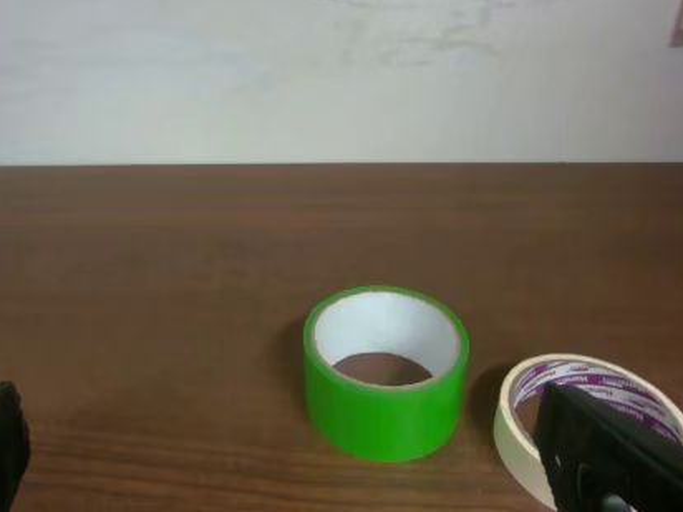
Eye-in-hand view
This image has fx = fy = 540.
Test item: indicate whether the white tape roll at <514, 423> is located left or right of the gripper.
right
Say whether the green tape roll at <387, 371> is less than 460 mm from the pincer tips. Yes or no?
yes
How far should the end effector advance along its axis to be level with the white tape roll at <514, 423>?
131 mm
